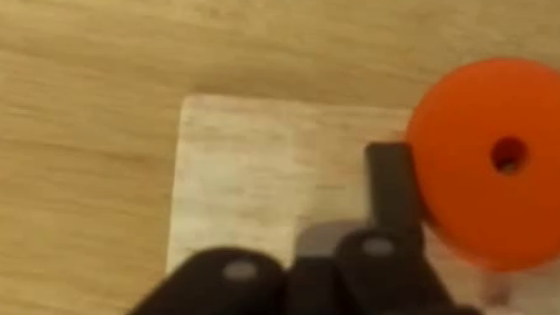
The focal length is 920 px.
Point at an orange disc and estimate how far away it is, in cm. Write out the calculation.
Location: (509, 114)
Edge pixels: (485, 61), (540, 266)
Size in the image = √((540 − 485)² + (266 − 61)²) = 212 px
Real size ≈ 3.7 cm
Depth = focal length × real size ÷ size in the image = 920 × 3.7 ÷ 212 = 16.1 cm
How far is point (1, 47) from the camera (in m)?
0.199
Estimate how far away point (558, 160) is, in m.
0.160
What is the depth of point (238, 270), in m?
0.117
